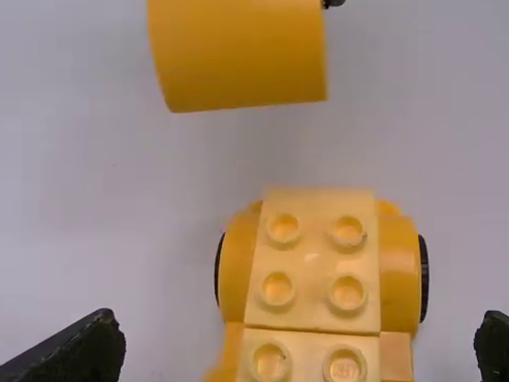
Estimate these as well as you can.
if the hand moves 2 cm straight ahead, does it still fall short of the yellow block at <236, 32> No
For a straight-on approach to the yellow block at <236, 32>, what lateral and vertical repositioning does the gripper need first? Left by 1.1 cm; up by 6.6 cm
